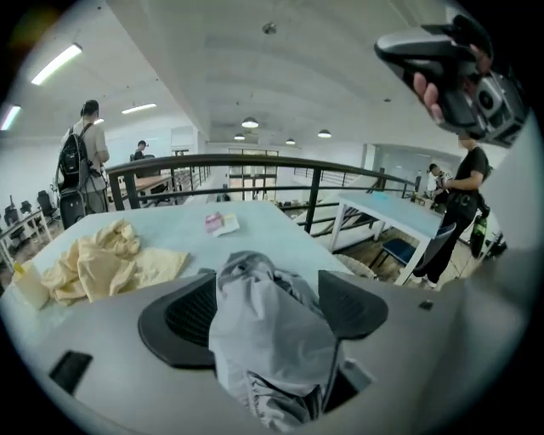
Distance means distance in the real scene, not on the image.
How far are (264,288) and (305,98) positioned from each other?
546.3cm

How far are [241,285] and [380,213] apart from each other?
954 millimetres

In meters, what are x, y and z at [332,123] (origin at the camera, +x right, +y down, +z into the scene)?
(2.820, -4.049, 4.767)

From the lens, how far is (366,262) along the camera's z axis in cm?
123.4

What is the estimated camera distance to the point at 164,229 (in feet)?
1.189

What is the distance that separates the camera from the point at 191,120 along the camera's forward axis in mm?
2542

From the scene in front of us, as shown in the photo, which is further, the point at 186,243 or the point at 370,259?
the point at 370,259

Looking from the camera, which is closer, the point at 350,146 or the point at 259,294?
the point at 259,294

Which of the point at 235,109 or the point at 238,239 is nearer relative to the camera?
the point at 238,239

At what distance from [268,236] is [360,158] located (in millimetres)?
5827

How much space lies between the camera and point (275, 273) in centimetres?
19.3

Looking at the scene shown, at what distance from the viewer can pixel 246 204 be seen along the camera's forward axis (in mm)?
647

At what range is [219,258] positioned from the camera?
0.274 m

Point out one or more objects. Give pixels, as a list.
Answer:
- grey garment [268,332]

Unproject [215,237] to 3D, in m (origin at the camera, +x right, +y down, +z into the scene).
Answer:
(-0.159, 0.071, 0.353)

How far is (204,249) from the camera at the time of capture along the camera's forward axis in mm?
300

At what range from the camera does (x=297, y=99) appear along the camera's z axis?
12.051ft

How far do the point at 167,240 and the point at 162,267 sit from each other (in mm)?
127
